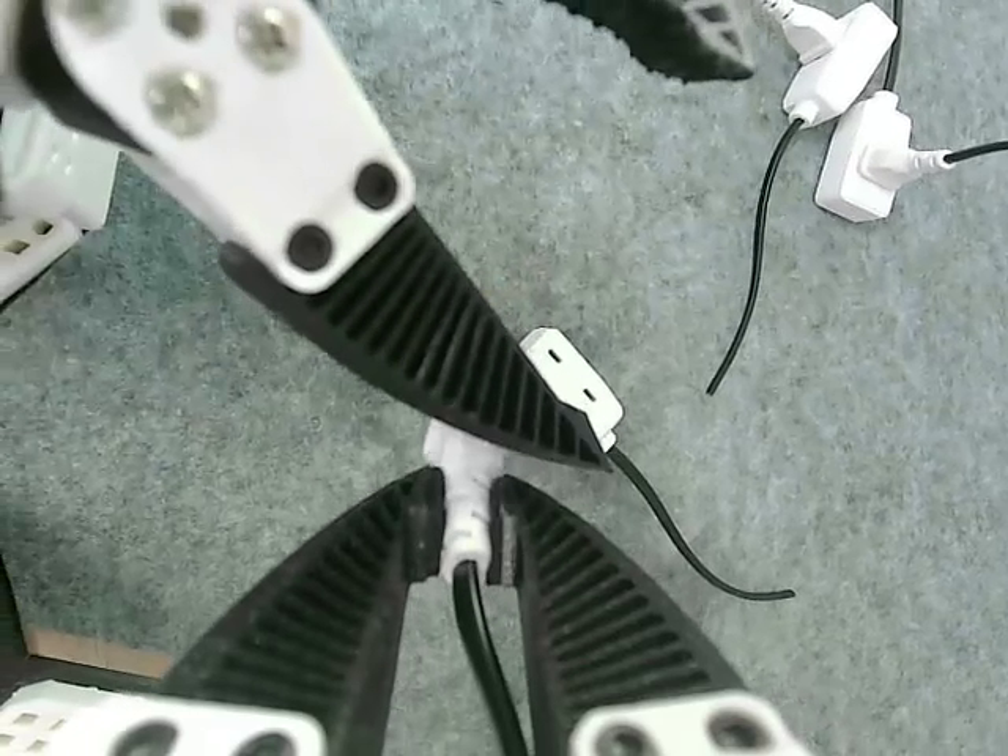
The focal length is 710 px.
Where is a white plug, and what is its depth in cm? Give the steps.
Position in the image: (827, 85)
Edges: (824, 54), (865, 86)
Apparent size = √((865 - 824)² + (86 - 54)²) = 52 px
Real size ≈ 2.3 cm
Depth = focal length × real size / apparent size = 710 × 2.3 / 52 = 31.4 cm
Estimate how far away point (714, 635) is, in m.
0.328
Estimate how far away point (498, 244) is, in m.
0.292
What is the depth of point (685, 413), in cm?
32.1
